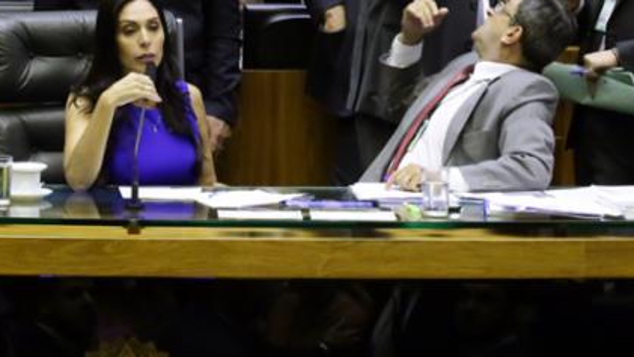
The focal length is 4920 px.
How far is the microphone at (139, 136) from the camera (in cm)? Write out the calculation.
Edge pixels: (148, 59), (131, 219)
Physical span across the view ≈ 38.2 cm
Span in pixels = √((148 − 131)² + (219 − 59)²) = 161 px
Distance from the camera = focal length × physical span / span in pixels = 4920 × 38.2 / 161 = 1167.4 cm
